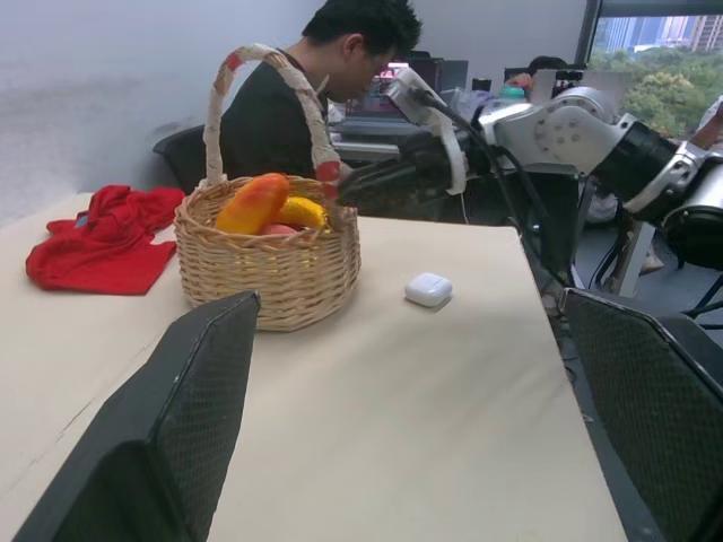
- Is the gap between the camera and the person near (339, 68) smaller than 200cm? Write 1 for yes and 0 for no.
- 1
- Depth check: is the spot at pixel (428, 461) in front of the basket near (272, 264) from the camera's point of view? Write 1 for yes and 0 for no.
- 1
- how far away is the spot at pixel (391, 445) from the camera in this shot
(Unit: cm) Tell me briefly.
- Close to 34.7cm.
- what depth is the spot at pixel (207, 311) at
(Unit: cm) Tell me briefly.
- I'd say 8.3cm.
